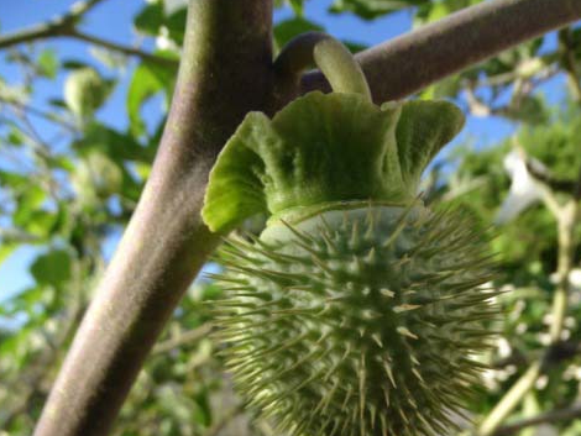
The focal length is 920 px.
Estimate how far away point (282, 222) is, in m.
0.133
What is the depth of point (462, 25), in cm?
12.5
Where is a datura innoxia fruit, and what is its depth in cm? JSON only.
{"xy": [347, 278], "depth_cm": 13.4}
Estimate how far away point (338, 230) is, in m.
0.134
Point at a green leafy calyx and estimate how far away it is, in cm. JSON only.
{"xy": [326, 157], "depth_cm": 13.0}
